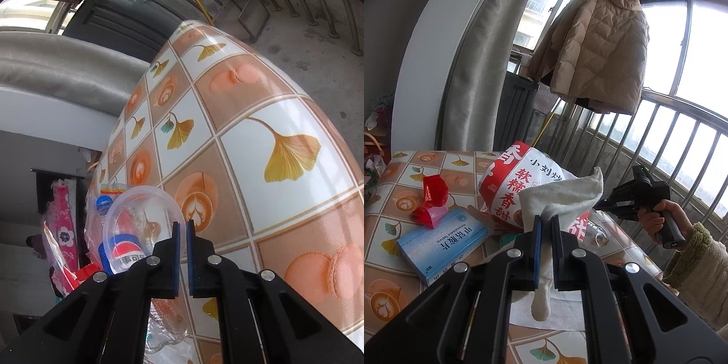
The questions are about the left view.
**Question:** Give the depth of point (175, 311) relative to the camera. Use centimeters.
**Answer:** I'd say 16.5 centimeters.

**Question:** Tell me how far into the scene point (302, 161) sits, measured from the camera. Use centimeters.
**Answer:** Approximately 9.9 centimeters.

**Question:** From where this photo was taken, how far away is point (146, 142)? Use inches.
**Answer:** Somewhere near 10.8 inches.

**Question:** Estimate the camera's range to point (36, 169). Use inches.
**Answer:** It's 66.7 inches away.

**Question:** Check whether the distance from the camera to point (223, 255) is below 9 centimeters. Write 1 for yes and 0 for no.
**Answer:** 0

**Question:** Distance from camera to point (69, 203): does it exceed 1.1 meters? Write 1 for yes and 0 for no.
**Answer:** 1

